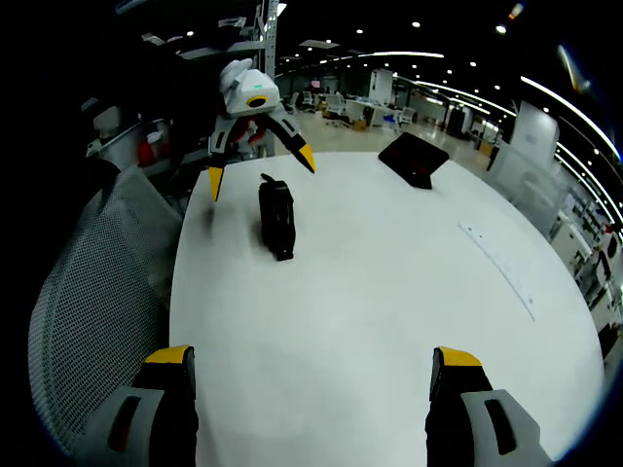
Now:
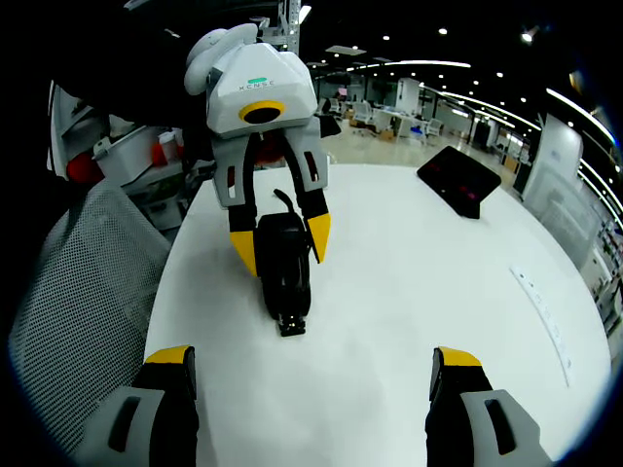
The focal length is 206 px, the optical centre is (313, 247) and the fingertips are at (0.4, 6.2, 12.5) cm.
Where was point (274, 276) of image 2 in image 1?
[271, 213]
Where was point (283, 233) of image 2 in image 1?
[277, 189]
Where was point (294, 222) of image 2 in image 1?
[283, 184]
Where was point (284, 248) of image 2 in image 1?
[278, 195]
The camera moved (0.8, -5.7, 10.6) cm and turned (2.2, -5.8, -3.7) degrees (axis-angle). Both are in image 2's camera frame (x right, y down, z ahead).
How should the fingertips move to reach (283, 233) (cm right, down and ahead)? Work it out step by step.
Same point in image 1: (277, 189)
Lens distortion: too large to triangulate
Depth ≈ 16.8 cm
Right of the camera = (x - centre x) · depth / focal length = (283 - 313) · 16.8 / 206 = -2.4 cm
Down from the camera = (y - centre y) · depth / focal length = (233 - 247) · 16.8 / 206 = -1.1 cm
From the fingertips = (right, down, depth) - fingertips = (-2.4, -1.1, 16.8) - (0.4, 6.2, 12.5) = (-2.8, -7.3, 4.3) cm
Between the fingers? no
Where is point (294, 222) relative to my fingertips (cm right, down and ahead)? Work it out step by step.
Same point in image 1: (283, 184)
Lens distortion: too large to triangulate
Depth ≈ 17.7 cm
Right of the camera = (x - centre x) · depth / focal length = (294 - 313) · 17.7 / 206 = -1.6 cm
Down from the camera = (y - centre y) · depth / focal length = (222 - 247) · 17.7 / 206 = -2.1 cm
From the fingertips = (right, down, depth) - fingertips = (-1.6, -2.1, 17.7) - (0.4, 6.2, 12.5) = (-2.0, -8.3, 5.2) cm
Between the fingers? no
